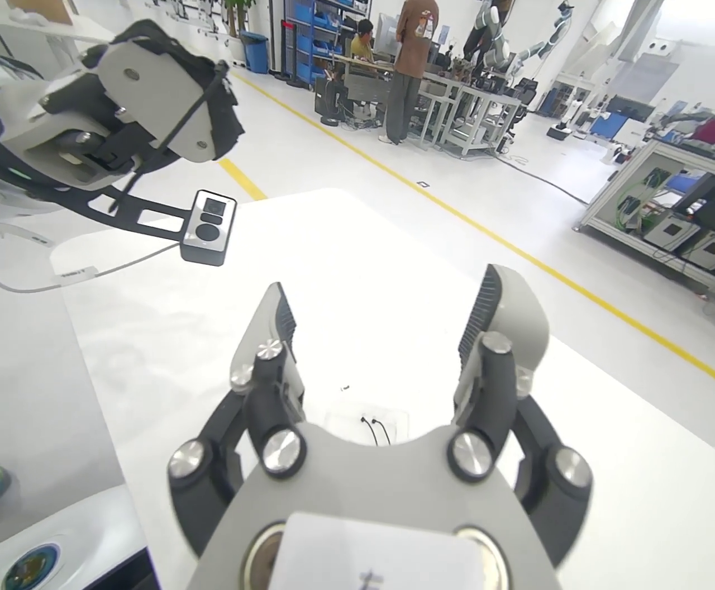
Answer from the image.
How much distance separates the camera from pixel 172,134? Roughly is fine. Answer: 0.14m
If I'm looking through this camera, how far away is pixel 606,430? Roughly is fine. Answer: 0.38m
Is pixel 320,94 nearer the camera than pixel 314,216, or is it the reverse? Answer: Pixel 314,216
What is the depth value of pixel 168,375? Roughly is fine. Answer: 0.30m
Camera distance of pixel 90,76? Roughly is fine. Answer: 0.13m
